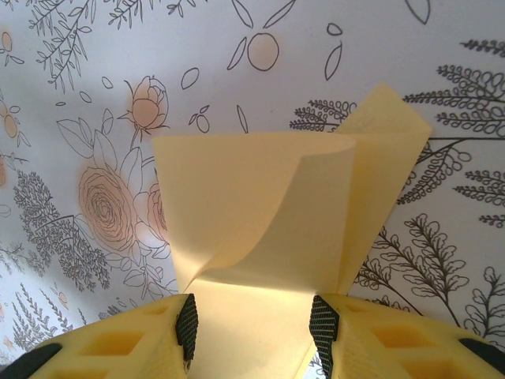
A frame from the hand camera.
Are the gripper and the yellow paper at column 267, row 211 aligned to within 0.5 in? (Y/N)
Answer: N
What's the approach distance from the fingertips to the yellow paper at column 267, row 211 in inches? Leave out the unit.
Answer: 0.3
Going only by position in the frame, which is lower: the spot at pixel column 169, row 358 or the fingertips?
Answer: the spot at pixel column 169, row 358
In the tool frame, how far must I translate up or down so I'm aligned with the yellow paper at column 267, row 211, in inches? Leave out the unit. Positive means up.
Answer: 1.1
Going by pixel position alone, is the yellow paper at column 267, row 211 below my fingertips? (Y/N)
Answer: N
